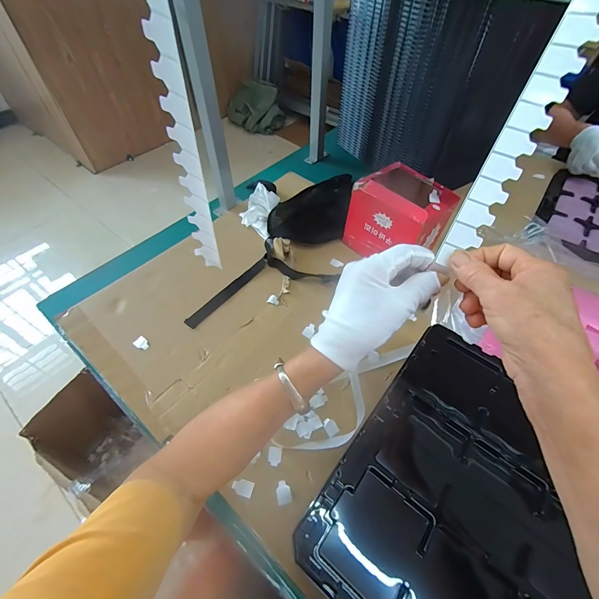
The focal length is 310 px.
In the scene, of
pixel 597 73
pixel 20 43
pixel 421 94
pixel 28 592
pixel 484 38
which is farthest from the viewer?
pixel 20 43

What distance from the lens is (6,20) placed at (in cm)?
132.4

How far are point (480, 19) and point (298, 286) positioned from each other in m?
0.507

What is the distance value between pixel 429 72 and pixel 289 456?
2.357 feet

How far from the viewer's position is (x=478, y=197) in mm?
260

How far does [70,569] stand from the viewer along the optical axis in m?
0.193

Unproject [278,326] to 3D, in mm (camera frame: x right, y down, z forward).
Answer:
(-37, 48, 551)

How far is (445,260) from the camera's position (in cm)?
27.5

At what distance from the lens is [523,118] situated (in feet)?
0.788

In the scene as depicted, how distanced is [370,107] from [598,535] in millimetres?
840

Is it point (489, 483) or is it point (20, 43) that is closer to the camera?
point (489, 483)

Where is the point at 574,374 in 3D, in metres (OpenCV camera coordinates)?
(0.167, 0.046, 0.190)

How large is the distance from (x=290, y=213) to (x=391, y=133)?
31.5cm

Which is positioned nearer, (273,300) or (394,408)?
(394,408)

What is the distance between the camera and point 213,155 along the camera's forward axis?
630 mm

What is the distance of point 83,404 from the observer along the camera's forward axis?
37.49 inches

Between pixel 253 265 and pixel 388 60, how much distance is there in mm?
524

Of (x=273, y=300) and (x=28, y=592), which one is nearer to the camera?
(x=28, y=592)

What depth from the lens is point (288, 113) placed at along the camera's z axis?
7.585ft

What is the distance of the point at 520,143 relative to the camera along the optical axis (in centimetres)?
24.4

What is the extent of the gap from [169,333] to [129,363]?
7.4cm

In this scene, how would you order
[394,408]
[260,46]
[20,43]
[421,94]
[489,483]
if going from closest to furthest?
[394,408], [489,483], [421,94], [20,43], [260,46]

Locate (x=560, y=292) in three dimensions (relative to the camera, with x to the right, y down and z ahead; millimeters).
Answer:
(176, -5, 211)
